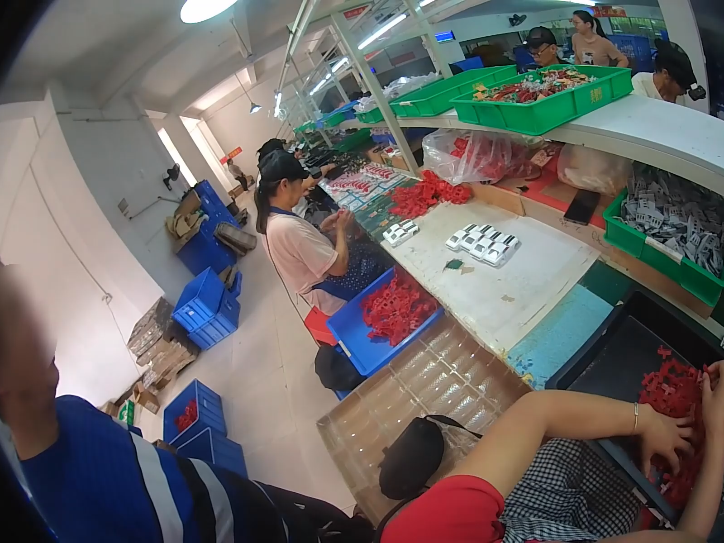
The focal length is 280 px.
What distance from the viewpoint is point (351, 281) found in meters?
1.254

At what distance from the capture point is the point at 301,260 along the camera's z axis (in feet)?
3.601

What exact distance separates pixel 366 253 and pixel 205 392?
174.5 cm

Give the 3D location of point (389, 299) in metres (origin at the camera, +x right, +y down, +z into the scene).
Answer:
(0.112, 0.115, 1.148)

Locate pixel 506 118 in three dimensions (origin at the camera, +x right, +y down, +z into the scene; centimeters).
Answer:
(32.7, -35.9, 51.7)

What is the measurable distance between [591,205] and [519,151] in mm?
332

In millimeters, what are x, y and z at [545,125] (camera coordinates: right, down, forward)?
(392, -322, 453)

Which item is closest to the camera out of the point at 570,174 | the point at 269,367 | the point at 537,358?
the point at 537,358

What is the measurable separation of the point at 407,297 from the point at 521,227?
1.718ft

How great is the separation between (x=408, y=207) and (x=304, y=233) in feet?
1.509

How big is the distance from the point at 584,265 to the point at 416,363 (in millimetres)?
615

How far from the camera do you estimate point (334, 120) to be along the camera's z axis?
2.110m

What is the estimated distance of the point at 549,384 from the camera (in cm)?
37.6

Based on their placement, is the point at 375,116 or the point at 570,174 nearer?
the point at 570,174

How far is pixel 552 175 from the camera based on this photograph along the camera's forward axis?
749 mm

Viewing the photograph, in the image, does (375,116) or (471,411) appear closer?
(471,411)

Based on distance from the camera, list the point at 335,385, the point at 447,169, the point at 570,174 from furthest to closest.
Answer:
the point at 335,385 → the point at 447,169 → the point at 570,174

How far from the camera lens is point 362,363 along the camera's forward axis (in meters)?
1.006

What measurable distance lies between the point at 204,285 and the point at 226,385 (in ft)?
3.179

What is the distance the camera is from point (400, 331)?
1.040m

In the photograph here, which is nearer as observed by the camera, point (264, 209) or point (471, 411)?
point (471, 411)

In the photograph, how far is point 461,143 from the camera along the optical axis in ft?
3.226

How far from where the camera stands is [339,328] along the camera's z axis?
1176 mm
